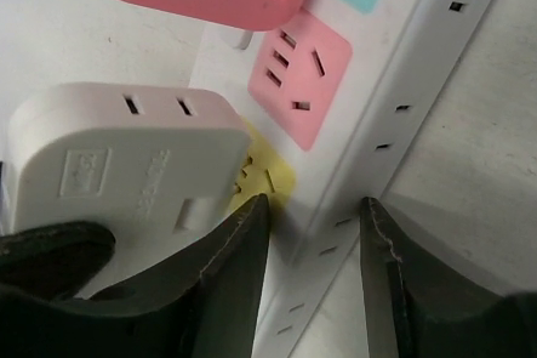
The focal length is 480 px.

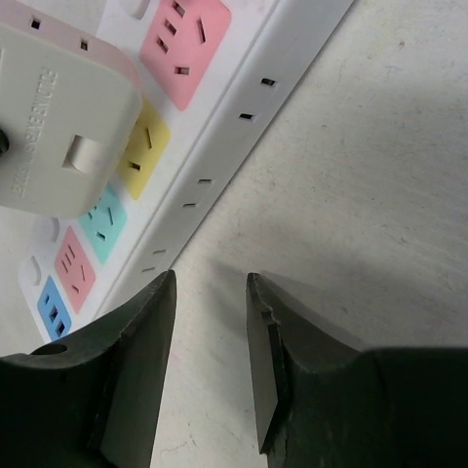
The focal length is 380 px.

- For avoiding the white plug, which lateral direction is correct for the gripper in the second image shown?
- Right
